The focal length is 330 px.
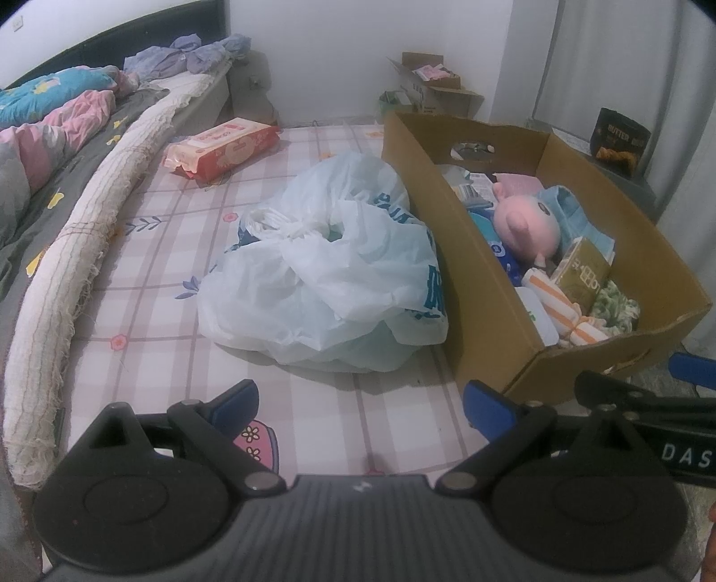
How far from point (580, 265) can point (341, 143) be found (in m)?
0.462

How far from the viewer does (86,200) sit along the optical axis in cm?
33.1

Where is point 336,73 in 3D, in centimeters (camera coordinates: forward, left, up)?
(156.6, 15.7, 131.1)

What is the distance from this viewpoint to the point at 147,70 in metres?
1.024

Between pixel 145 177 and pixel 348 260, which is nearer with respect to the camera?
pixel 348 260

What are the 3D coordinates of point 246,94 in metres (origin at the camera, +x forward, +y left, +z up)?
(1.564, 0.683, 1.209)

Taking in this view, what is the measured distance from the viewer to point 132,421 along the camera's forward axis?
0.249ft

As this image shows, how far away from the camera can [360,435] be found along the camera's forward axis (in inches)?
9.57

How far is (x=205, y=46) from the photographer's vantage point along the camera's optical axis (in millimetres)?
1064

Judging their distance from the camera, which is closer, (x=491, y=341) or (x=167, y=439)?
(x=167, y=439)

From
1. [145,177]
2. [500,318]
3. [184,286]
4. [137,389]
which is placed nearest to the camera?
[500,318]

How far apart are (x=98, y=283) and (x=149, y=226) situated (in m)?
0.117

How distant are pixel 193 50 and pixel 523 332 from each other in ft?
5.587

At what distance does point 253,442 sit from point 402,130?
0.356 meters

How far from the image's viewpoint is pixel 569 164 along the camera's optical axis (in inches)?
15.65

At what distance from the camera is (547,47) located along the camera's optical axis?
1.071m

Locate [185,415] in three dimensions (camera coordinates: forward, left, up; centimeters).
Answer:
(8.0, 5.0, -3.2)

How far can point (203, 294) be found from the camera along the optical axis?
26.2 centimetres

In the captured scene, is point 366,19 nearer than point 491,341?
No

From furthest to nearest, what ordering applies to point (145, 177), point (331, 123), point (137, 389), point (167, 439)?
point (331, 123)
point (145, 177)
point (137, 389)
point (167, 439)

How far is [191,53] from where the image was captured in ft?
3.354

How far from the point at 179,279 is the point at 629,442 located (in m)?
0.397

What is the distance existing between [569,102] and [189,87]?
158.2 centimetres
